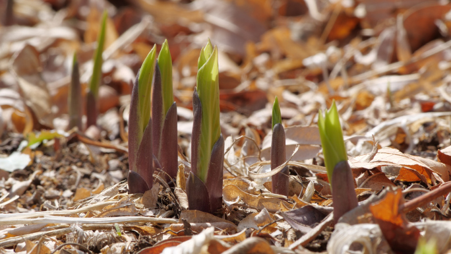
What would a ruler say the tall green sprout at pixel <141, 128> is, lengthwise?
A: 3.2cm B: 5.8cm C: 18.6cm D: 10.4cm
D

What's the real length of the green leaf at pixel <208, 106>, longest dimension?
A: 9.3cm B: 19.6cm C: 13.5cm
A

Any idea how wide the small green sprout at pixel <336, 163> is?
1.3cm.

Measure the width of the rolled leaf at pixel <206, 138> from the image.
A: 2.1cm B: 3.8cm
A

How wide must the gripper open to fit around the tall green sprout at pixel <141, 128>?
1.6cm.

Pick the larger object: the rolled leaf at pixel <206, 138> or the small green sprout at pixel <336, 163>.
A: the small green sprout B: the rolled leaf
B

